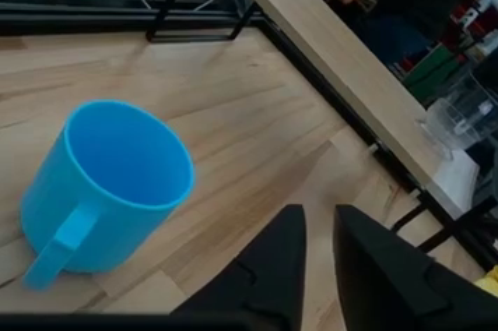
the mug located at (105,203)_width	7.6 centimeters
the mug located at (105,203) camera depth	24.3 centimeters
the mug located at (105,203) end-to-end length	11.5 centimeters
